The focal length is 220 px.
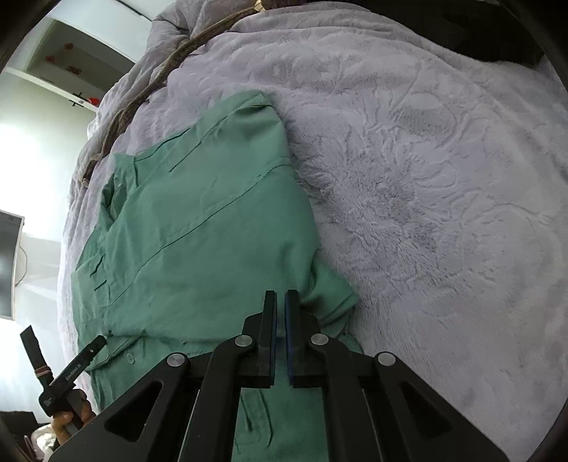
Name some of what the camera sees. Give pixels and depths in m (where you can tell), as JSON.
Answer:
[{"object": "plush lilac bedspread", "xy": [426, 177], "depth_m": 0.110}, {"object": "monitor", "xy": [7, 263]}]

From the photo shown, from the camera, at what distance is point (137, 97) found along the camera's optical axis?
14.46 inches

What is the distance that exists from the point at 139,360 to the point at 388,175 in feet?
1.02

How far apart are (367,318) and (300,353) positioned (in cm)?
5.4

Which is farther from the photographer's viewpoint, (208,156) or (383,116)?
(208,156)

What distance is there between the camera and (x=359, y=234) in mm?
122

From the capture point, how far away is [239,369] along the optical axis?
67mm

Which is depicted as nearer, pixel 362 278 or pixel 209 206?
pixel 362 278

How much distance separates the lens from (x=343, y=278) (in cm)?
11.6

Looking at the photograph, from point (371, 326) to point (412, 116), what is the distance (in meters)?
0.15

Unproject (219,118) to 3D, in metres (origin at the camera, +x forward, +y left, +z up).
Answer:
(0.194, 0.060, 0.126)

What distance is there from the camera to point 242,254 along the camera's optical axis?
14.6 cm

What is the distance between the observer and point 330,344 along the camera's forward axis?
2.90 inches

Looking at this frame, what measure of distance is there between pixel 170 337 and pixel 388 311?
0.555 feet

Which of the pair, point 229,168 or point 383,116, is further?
point 229,168

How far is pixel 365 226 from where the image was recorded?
0.399ft

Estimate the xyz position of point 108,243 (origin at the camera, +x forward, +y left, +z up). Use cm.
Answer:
(26.1, 25.8, -0.3)

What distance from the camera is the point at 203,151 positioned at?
0.638ft
